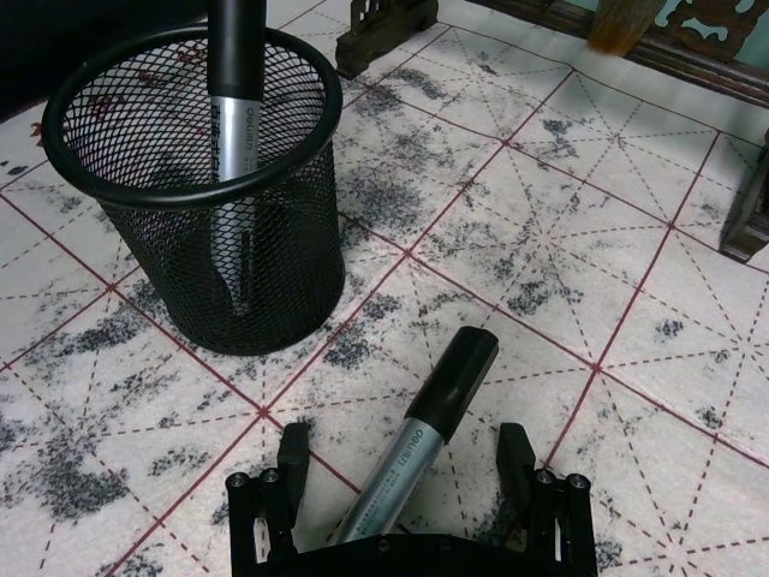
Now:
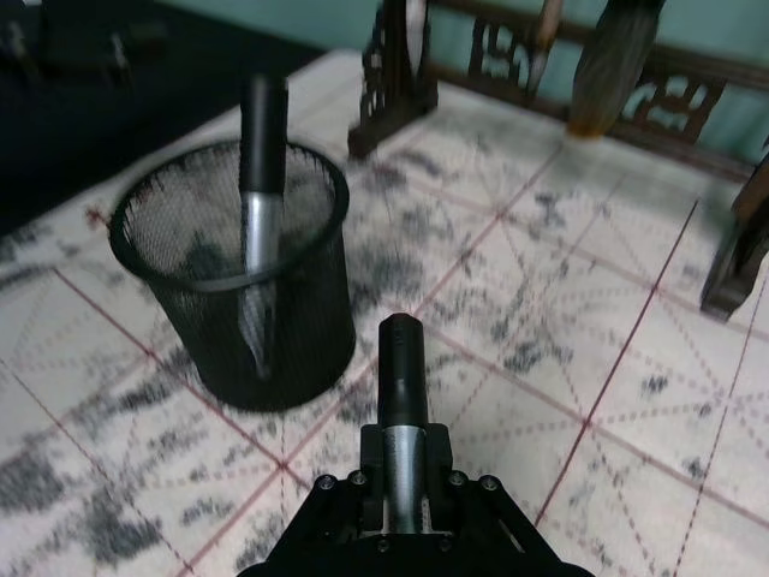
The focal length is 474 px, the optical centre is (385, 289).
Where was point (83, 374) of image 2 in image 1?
[35, 310]
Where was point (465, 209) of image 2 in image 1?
[467, 135]
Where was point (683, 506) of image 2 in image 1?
[696, 456]
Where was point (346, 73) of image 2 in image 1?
out of view
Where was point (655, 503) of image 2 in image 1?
[667, 453]
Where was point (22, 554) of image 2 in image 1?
out of view
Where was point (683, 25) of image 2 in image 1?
out of view
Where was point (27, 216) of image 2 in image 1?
out of view
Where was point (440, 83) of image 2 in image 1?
out of view
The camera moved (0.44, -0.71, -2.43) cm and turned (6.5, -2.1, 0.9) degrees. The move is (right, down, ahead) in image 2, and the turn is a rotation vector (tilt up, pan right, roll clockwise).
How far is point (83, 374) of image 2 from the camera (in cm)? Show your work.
Same point in image 1: (35, 310)
Lens distortion: small
With the camera's turn undone = (35, 310) rotated by (-6.5, 2.1, -0.9) degrees = (58, 368)
Shift in x = 58 - 83 = -25 px
Pixels from centre = 58 - 385 = -327 px
Depth = (focal length * move right - pixels from centre * move ahead) / shift = (474 * 0.44 - (-327) * (-2.43)) / (-25) = (208.56 - 794.61) / (-25) = -586.05 / (-25) = 23.4 cm
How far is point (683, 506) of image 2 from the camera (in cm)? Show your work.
Same point in image 1: (696, 456)
Lens distortion: small
With the camera's turn undone = (696, 456) rotated by (-6.5, 2.1, -0.9) degrees = (741, 519)
Shift in x = 741 - 683 = 58 px
Pixels from centre = 741 - 385 = 356 px
Depth = (focal length * move right - pixels from centre * move ahead) / shift = (474 * 0.44 - 356 * (-2.43)) / 58 = (208.56 - (-865.08)) / 58 = 1073.64 / 58 = 18.5 cm
